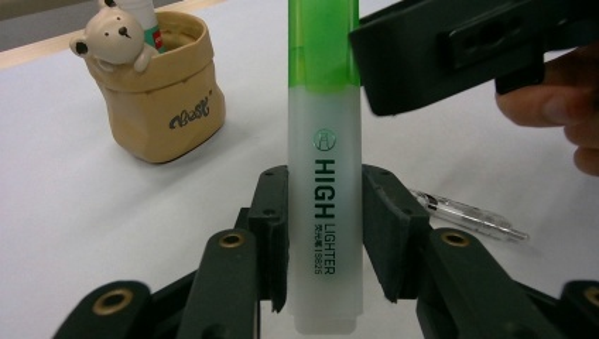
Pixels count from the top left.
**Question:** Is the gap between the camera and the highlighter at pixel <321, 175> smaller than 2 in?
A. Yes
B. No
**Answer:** B

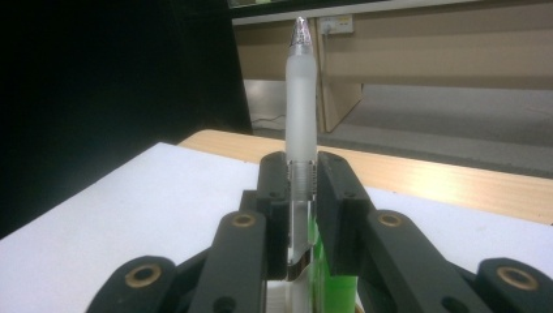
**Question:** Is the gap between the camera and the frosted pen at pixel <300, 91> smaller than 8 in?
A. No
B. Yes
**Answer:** B

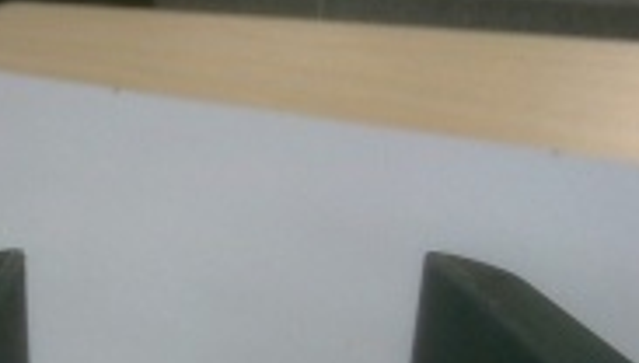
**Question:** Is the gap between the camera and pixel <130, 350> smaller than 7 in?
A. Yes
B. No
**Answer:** B

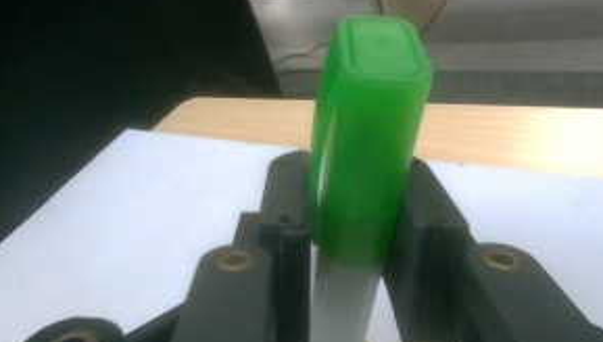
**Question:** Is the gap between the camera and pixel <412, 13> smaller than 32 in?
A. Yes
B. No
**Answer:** B

